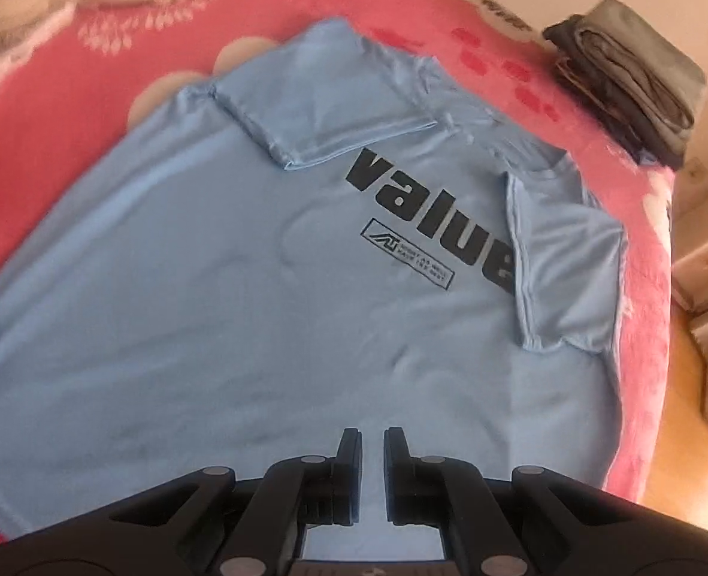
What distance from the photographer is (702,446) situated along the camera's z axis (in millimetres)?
1136

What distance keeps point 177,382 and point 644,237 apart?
0.57 meters

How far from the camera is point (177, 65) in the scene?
0.36 meters

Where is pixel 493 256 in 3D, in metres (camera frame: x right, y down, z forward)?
(0.121, -0.029, 0.375)

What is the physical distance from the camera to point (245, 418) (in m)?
0.26

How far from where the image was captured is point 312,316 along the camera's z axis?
0.982ft

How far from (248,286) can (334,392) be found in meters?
0.09

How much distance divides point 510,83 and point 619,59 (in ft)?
0.60

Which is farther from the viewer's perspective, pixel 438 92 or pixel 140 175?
pixel 438 92

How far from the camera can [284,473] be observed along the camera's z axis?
0.09m

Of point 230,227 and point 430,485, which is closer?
point 430,485

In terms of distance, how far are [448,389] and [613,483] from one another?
188mm

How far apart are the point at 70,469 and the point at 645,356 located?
51.8cm

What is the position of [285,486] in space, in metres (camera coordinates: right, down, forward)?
(-0.014, 0.038, 0.080)

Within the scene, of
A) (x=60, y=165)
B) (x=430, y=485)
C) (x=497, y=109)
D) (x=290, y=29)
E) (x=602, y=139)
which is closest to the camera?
(x=430, y=485)

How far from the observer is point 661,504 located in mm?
973

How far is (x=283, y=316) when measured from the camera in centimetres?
29.4

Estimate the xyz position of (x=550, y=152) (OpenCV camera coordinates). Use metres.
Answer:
(0.237, -0.171, 0.495)

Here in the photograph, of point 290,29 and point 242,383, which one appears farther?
point 290,29

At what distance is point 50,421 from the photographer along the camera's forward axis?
0.21 metres

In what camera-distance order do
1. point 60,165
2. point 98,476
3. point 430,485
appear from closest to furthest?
point 430,485 < point 98,476 < point 60,165

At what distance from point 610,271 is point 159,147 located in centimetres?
44.2

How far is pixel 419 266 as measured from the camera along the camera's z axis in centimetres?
34.6
